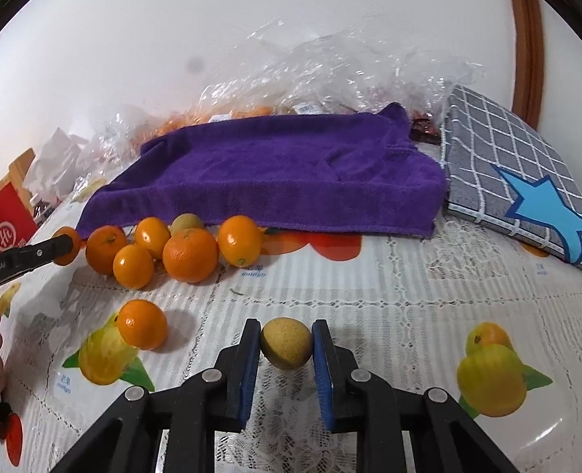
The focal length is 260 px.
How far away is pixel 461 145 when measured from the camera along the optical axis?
246 mm

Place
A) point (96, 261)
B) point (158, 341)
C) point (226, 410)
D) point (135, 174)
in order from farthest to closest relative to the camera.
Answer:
point (135, 174), point (96, 261), point (158, 341), point (226, 410)

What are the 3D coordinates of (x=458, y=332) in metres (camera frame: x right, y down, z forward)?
(0.102, 0.055, 0.122)

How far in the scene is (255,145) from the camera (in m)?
0.348

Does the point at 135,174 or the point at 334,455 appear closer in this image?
the point at 334,455

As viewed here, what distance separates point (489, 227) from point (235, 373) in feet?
0.770

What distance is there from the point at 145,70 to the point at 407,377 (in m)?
0.704

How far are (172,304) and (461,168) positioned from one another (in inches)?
12.17

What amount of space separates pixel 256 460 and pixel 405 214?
180mm

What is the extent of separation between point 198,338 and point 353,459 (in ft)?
0.359

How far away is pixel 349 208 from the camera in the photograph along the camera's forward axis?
18.3cm

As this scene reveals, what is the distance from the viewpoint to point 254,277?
0.563 feet

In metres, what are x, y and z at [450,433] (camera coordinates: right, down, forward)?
(0.042, 0.049, 0.041)

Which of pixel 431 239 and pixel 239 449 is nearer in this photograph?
pixel 239 449

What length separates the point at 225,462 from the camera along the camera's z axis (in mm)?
81

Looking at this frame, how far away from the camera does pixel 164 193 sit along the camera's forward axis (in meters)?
0.211

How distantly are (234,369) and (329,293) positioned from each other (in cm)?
9.2

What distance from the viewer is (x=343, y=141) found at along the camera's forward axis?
32.9 cm

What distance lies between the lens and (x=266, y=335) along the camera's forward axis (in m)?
0.104

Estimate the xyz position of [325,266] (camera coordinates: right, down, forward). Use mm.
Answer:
(24, 20, 172)

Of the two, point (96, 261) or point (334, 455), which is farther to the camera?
point (96, 261)

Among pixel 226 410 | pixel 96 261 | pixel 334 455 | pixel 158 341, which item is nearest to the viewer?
pixel 226 410

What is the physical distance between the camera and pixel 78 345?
128 mm
